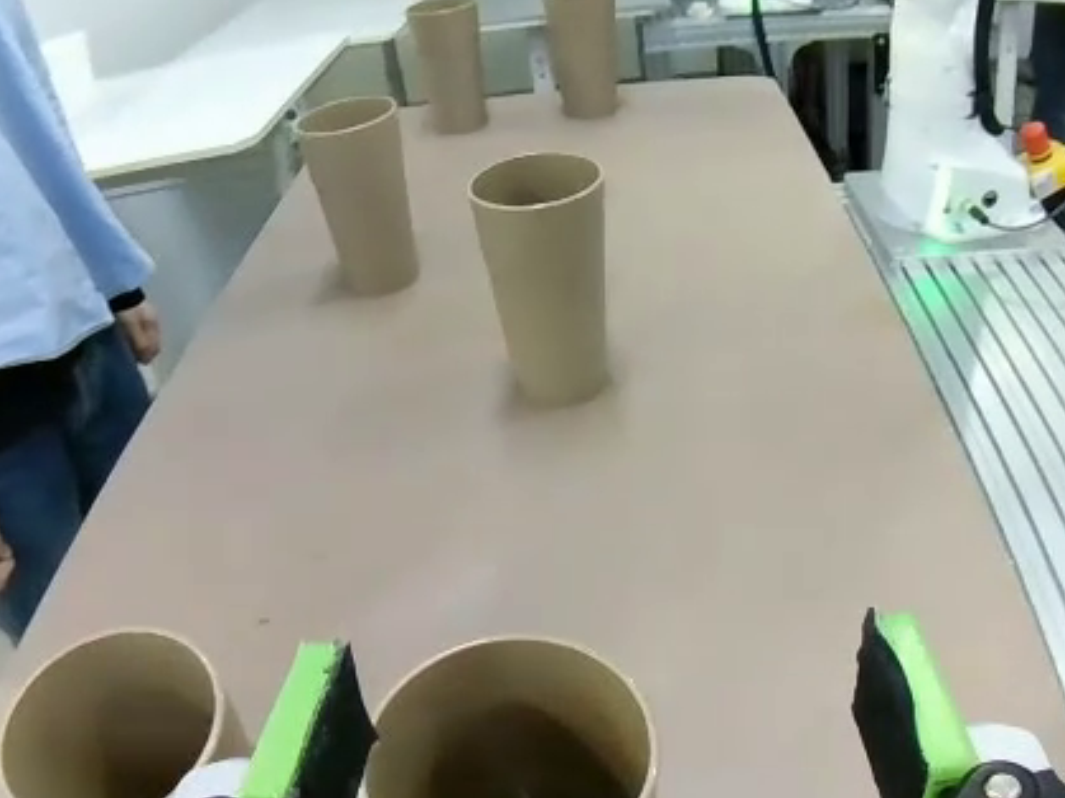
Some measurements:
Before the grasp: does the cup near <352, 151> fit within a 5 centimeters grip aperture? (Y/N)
N

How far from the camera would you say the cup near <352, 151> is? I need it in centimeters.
That's 72.2 centimeters.

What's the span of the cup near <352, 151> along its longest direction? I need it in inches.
around 6.9 inches

